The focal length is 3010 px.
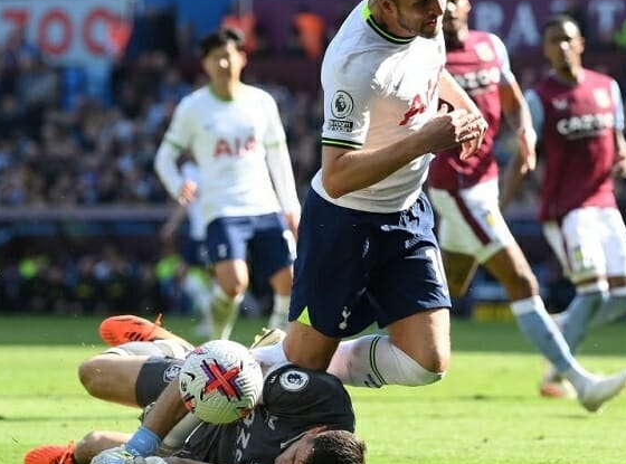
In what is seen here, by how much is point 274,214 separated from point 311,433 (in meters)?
11.3

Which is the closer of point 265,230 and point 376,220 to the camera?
point 376,220

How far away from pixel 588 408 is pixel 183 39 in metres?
33.7

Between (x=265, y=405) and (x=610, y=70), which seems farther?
(x=610, y=70)

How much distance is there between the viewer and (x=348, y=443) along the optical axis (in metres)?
11.7

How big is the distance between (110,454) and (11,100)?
40.6m

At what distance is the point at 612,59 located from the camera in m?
45.1

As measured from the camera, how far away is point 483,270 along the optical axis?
1631 inches

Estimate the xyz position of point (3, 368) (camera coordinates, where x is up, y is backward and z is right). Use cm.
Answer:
(-117, -2575, -265)

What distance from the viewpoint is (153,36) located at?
51.8 metres

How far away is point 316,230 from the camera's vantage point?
13.1 m

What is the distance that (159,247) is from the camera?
4490cm

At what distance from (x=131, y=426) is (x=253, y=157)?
6.24 m

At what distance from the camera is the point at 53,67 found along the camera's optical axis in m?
53.7

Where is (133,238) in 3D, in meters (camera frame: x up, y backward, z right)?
(-0.10, -45.43, -2.71)

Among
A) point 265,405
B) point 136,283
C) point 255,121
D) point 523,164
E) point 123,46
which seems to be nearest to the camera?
point 265,405

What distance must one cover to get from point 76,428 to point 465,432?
221 centimetres

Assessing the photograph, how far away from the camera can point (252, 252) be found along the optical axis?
23.5 metres

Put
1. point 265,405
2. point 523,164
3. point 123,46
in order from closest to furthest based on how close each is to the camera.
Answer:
1. point 265,405
2. point 523,164
3. point 123,46

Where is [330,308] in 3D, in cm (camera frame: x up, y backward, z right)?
(-33, -1302, 7)

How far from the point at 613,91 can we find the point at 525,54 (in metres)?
23.9

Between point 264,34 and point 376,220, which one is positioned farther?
point 264,34

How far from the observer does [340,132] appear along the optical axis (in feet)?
40.3
